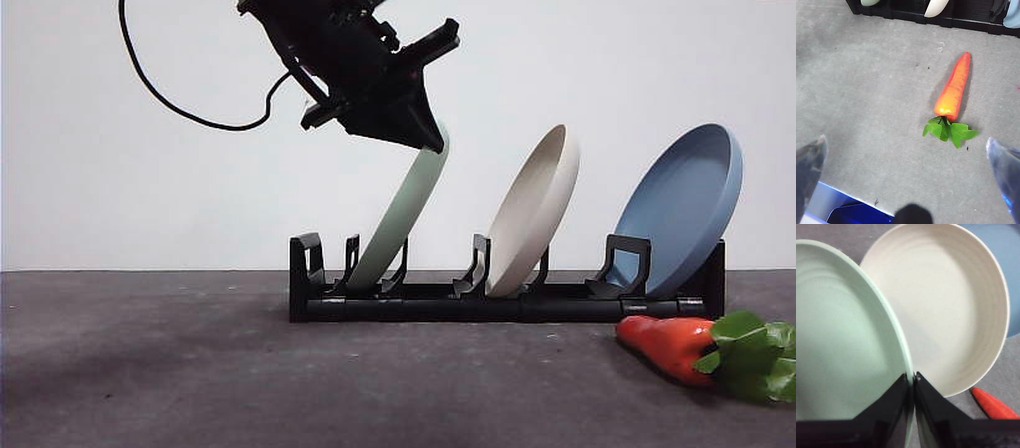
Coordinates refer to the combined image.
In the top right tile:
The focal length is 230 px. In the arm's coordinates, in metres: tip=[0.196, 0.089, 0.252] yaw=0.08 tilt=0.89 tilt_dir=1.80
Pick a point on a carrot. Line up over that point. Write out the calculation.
Carrot: at (952, 89)
Spot straight below the gripper: (936, 195)
Offset right in the picture ≈ 0.037 m
Offset up in the picture ≈ 0.151 m
Picture right, in the arm's axes = (cos(yaw), sin(yaw)) = (cos(0.08), sin(0.08)) = (0.997, 0.080)
Picture up, in the arm's axes = (-sin(yaw), cos(yaw)) = (-0.080, 0.997)
Move = offset right × picture right + offset up × picture up = 0.037 × (0.997, 0.080) + 0.151 × (-0.080, 0.997) = (0.025, 0.154) m
New position = tip + move = (0.196, 0.089) + (0.025, 0.154) = (0.221, 0.243) m
Length of the move = √(0.025² + 0.154²) = 0.156 m
Lined up already (within 0.02 m)? 0.156 ≥ 0.02, so no
